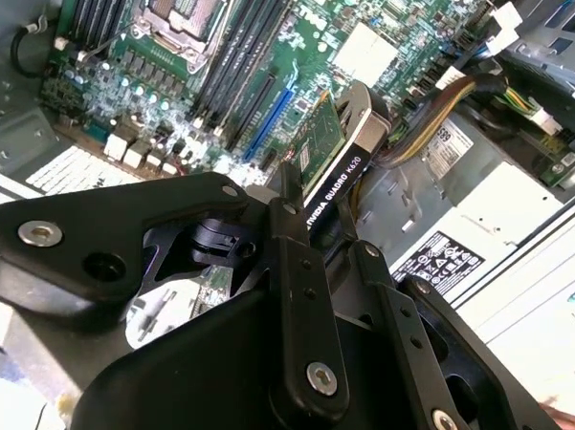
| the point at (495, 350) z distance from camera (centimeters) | 58.1 |
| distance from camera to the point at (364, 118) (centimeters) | 13.7 |
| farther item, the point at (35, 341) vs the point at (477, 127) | point at (477, 127) |
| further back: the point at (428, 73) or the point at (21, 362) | point at (428, 73) |
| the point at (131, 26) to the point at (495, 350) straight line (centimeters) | 64.7 |
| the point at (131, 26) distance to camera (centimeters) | 33.7 |
